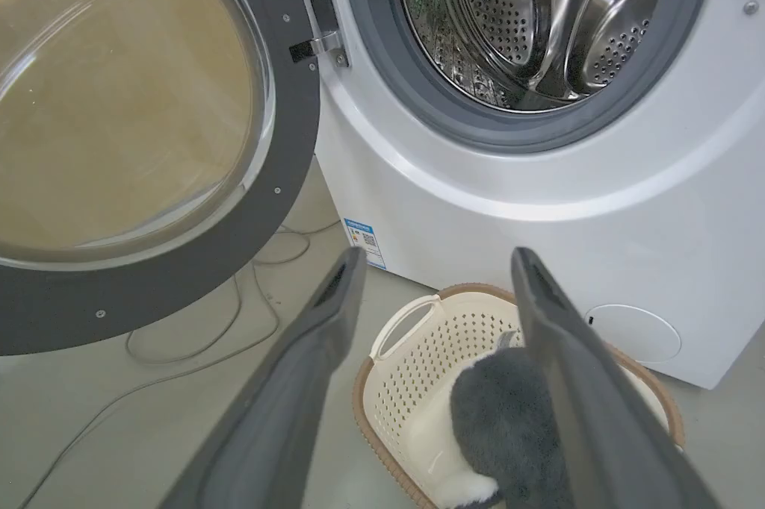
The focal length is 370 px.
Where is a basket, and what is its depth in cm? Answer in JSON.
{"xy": [408, 373], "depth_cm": 48.0}
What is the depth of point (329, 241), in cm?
86.3
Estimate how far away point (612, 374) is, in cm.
7.0
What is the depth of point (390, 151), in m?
0.51
